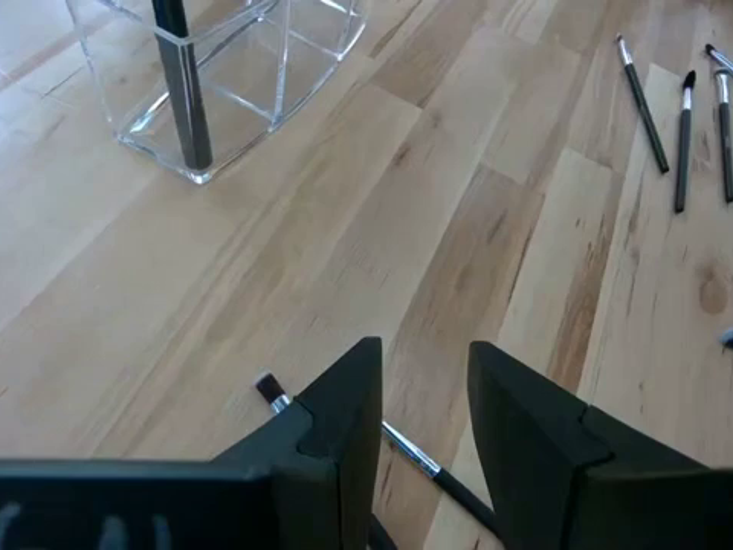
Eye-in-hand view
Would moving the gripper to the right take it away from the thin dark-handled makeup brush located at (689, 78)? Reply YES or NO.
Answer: NO.
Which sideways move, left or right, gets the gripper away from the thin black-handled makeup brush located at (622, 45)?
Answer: Left.
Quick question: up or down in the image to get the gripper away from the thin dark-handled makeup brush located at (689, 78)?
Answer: Down.
